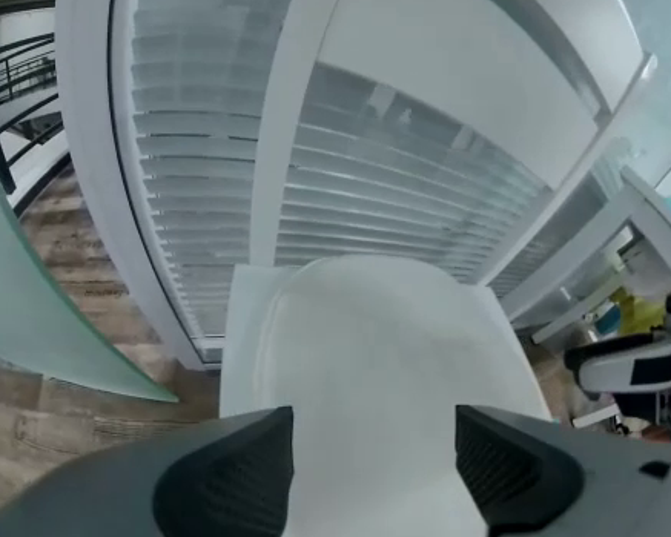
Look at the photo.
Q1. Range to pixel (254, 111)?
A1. The depth is 17.6 cm.

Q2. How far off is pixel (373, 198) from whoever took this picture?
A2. 25.0 cm, roughly.

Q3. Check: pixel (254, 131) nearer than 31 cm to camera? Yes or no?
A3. Yes.

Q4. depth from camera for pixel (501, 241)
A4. It's about 31.0 cm away.

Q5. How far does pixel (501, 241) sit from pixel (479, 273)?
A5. 6.6 cm or so.

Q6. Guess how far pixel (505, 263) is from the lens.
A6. Roughly 31.1 cm from the viewpoint.

